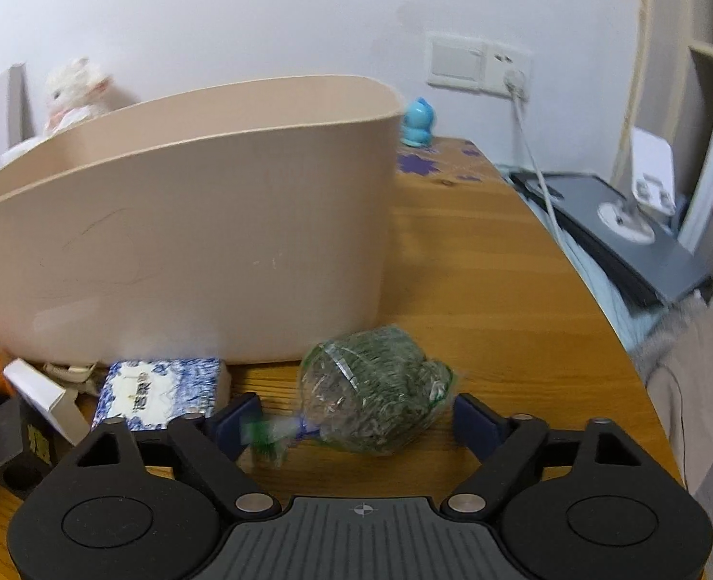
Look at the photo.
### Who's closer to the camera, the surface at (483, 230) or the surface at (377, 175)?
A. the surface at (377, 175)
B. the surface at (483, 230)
A. the surface at (377, 175)

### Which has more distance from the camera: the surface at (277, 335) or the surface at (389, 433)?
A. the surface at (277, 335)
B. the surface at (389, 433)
A. the surface at (277, 335)

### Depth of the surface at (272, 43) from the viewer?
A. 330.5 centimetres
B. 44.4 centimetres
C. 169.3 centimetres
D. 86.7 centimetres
B. 44.4 centimetres

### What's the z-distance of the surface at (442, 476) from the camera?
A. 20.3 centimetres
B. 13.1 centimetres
B. 13.1 centimetres

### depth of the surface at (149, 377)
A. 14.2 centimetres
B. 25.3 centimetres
A. 14.2 centimetres

